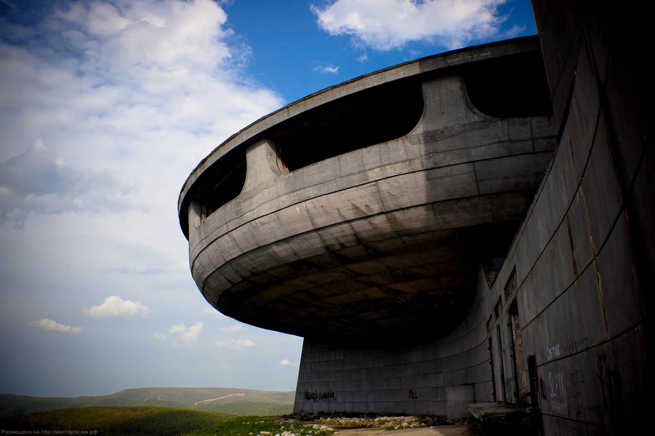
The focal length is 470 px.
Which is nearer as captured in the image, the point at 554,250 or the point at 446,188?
the point at 554,250

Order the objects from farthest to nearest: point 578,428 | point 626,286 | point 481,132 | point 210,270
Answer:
point 210,270, point 481,132, point 578,428, point 626,286

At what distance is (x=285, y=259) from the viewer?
11.8 metres

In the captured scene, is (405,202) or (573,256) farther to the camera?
(405,202)

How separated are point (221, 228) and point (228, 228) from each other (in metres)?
0.42

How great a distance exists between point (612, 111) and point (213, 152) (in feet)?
39.9

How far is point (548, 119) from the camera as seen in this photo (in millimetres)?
9047

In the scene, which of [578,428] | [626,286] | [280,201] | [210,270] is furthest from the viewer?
[210,270]

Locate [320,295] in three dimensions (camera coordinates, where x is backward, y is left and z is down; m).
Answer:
(-14.10, 0.20, 2.32)

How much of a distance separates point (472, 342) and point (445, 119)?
6863 millimetres

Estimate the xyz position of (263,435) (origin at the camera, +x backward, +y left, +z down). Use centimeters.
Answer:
(-1311, 180, 607)

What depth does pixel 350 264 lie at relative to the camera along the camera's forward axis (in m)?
11.7

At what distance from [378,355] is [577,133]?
18.9 m

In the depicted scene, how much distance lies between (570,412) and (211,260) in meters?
11.2

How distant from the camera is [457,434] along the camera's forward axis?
27.8ft

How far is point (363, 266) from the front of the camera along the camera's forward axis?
38.6 ft

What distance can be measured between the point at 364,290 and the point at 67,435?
2152 cm

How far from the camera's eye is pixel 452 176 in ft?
30.6

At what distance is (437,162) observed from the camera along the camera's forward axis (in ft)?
30.9

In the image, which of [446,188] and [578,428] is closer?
[578,428]

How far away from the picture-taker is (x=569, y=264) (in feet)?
13.1

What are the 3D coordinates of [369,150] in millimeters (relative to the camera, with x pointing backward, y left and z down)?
(-10109, -894, -1450)

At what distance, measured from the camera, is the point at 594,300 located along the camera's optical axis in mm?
3383
